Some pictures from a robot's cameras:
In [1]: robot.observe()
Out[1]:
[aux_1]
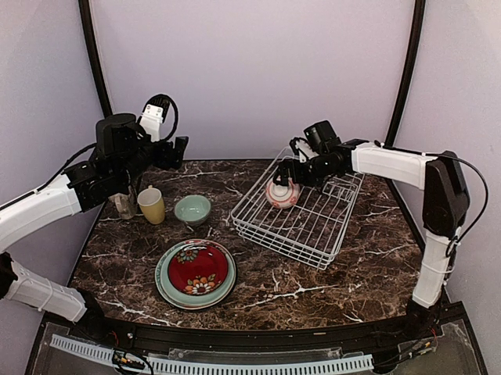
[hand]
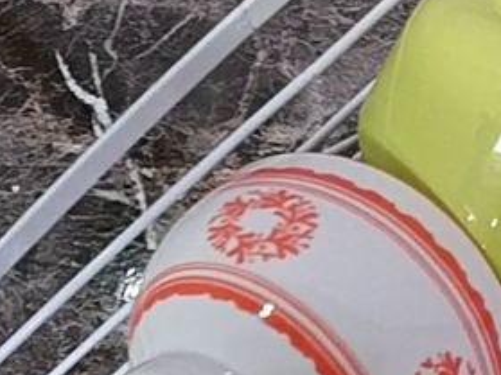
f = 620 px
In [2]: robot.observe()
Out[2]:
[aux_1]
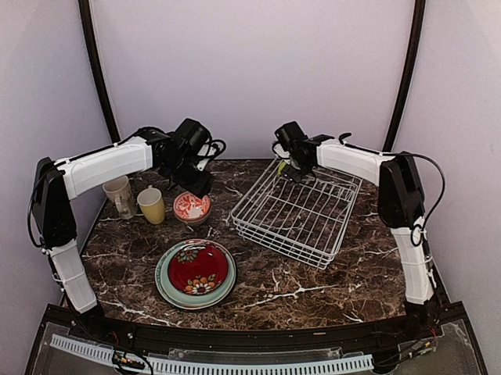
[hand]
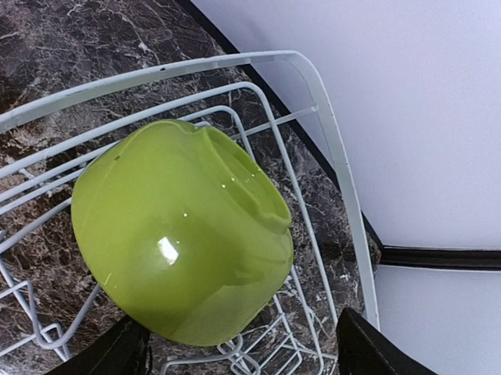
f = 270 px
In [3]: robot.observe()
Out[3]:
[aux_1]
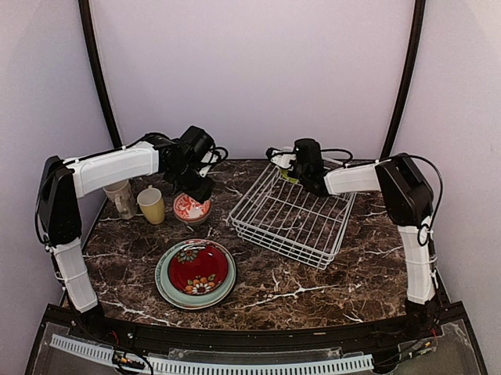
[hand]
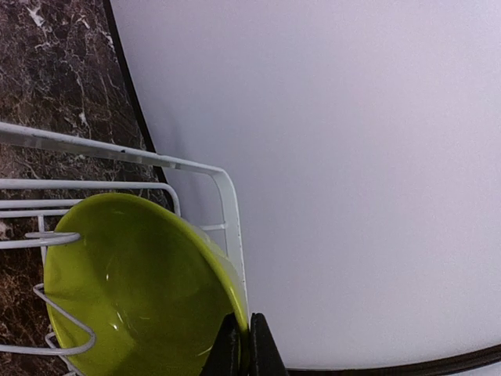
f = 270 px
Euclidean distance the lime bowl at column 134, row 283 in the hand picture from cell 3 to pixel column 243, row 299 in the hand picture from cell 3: 80 millimetres.
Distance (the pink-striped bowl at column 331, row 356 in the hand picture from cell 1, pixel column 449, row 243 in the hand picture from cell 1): 37 millimetres.
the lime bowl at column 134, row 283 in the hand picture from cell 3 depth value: 137 millimetres.
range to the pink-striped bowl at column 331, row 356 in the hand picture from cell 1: 114 millimetres.
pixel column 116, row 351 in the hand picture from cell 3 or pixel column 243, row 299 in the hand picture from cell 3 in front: Pixel column 243, row 299 in the hand picture from cell 3.
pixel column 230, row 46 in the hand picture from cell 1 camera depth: 155 millimetres.
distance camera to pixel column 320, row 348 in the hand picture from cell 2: 319 millimetres.
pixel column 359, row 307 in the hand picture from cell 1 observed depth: 117 millimetres.
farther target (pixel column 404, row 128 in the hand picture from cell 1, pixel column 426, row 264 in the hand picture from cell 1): Pixel column 404, row 128 in the hand picture from cell 1.
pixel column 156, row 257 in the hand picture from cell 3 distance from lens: 132 millimetres.
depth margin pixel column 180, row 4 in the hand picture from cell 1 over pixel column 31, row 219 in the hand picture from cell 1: 156 millimetres.
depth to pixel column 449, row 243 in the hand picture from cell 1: 128 millimetres.
